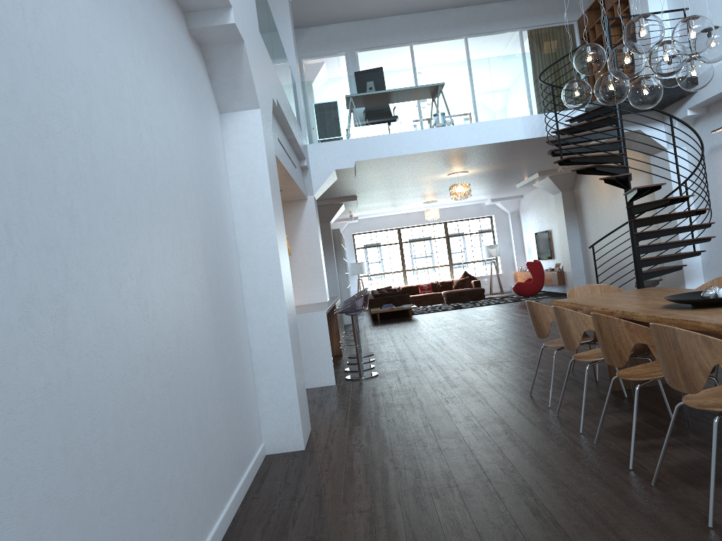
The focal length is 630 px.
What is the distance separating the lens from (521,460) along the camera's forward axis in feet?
12.3

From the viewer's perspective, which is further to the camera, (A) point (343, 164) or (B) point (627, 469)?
(A) point (343, 164)

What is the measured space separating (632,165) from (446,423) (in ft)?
28.8

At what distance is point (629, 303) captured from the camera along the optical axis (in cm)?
467

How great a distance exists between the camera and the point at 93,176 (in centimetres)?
218

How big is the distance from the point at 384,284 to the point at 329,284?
6078mm

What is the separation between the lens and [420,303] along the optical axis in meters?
18.8

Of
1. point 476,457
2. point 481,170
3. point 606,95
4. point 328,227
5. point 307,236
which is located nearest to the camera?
point 476,457

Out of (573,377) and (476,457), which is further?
(573,377)

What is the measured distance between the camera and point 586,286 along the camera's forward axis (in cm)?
620

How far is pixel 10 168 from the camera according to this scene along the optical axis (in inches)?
64.9

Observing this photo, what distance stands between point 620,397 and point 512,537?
2.59 meters

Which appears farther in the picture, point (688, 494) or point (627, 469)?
point (627, 469)

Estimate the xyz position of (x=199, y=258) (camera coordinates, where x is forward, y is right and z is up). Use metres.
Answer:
(3.47, -0.90, 0.06)

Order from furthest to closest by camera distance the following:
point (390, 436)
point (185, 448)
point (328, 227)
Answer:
1. point (328, 227)
2. point (390, 436)
3. point (185, 448)

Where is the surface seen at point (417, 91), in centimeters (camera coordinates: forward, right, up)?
(987, 88, 283)

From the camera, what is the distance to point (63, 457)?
1725mm

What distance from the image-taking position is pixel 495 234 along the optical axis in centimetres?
2071

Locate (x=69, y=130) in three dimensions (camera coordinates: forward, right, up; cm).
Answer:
(204, -95, 46)

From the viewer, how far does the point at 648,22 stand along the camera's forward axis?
3.77 meters

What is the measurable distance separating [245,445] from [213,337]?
2.87ft

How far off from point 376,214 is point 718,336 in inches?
625

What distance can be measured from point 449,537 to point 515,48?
11.8 meters
